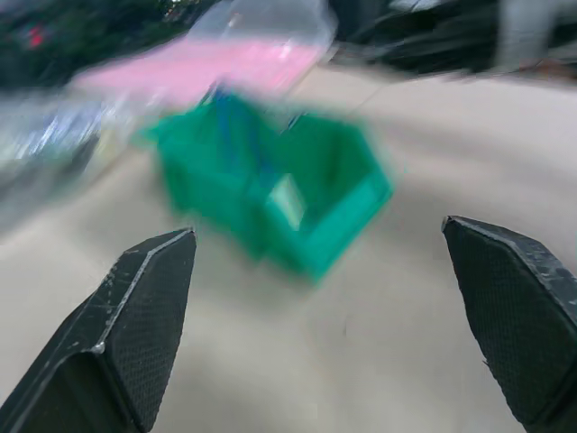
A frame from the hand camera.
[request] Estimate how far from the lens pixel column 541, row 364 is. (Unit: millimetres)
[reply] Around 63 mm
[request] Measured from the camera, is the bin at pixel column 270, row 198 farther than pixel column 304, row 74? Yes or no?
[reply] No
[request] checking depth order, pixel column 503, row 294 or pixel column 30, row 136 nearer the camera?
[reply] Pixel column 503, row 294
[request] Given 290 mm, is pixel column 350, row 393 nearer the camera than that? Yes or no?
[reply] Yes
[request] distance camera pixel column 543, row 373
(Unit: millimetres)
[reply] Around 63 mm
